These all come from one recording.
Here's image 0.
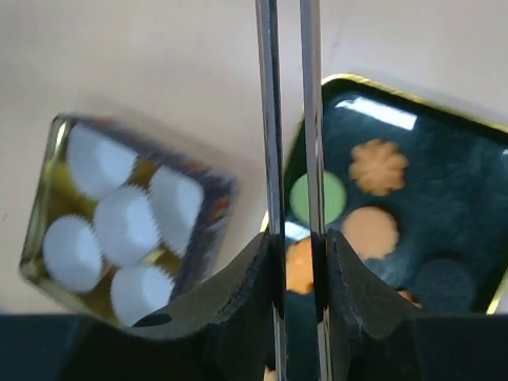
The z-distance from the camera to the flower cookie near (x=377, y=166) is 31.3 cm.
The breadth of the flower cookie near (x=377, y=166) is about 4.1 cm.
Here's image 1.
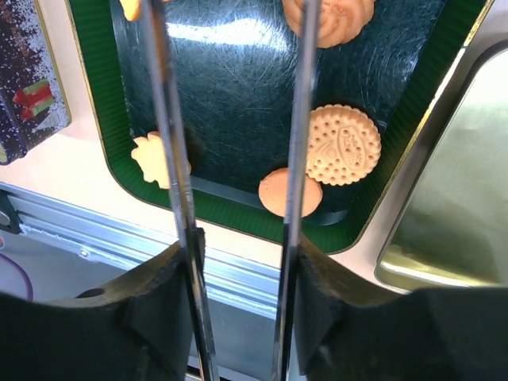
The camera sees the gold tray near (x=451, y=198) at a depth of 18.6 cm.
